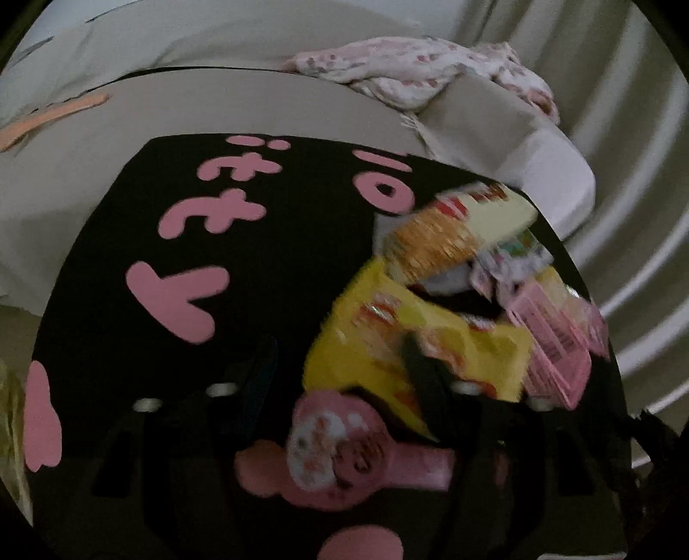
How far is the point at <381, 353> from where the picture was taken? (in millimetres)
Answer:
109 millimetres from the camera.
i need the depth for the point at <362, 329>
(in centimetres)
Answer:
Close to 11.4 centimetres.
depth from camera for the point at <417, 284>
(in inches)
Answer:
Approximately 6.1 inches.
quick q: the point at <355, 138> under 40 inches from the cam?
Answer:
yes
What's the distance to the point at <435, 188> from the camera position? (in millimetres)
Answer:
Its depth is about 252 millimetres.
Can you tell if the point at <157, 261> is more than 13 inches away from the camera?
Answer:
no
